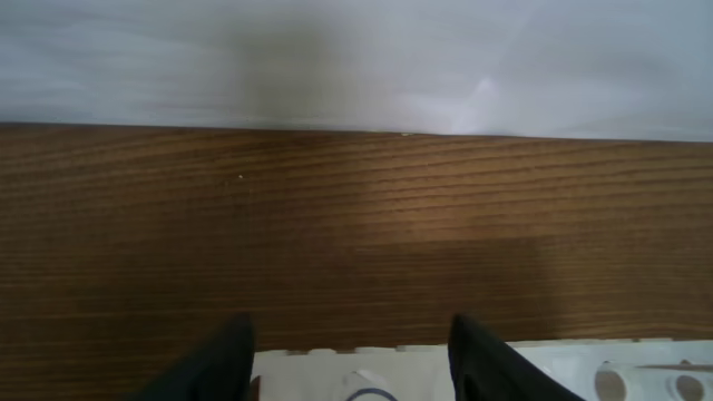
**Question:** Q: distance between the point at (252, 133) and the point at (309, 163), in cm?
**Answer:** 4.6

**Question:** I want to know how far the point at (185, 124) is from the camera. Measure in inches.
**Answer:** 9.8

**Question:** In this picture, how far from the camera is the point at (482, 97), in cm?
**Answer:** 23.3

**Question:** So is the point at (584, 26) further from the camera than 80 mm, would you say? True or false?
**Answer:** true

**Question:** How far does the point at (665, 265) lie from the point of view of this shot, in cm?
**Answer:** 24.1

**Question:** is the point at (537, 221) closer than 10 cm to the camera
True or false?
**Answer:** false

